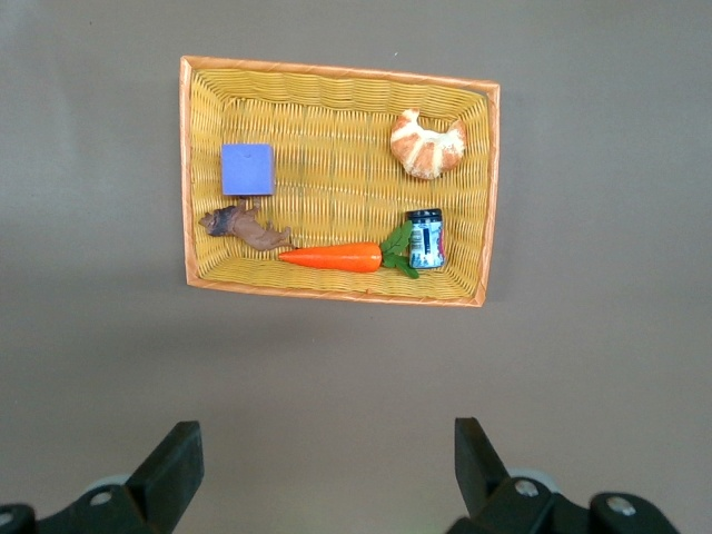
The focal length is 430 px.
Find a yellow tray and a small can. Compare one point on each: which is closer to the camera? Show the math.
Yellow tray: at (333, 72), depth ≈ 51.6 cm
Small can: at (425, 238), depth ≈ 57.1 cm
Depths: 51.6 < 57.1
Closer to the camera: yellow tray
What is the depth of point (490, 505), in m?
0.100
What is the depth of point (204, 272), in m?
0.563
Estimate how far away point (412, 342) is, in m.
0.642
